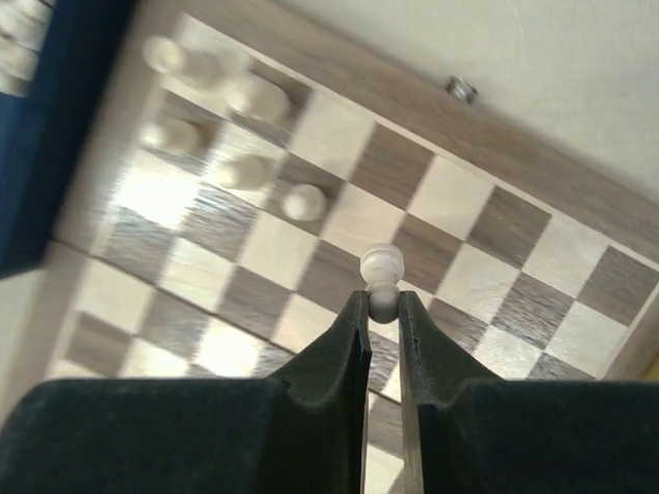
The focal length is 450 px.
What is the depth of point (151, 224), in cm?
21.2
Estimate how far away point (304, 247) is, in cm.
21.2
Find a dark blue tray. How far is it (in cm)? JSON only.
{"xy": [12, 136], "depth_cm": 17.5}
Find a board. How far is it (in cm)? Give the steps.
Location: (558, 270)
Endpoints: (73, 188), (629, 190)
Size in pixels = √((629 - 73)² + (190 - 188)²) = 556 px
Physical size ≈ 25.9 cm
Depth = focal length × physical size / size in pixels = 450 × 25.9 / 556 = 21.0 cm
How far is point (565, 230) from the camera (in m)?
0.21
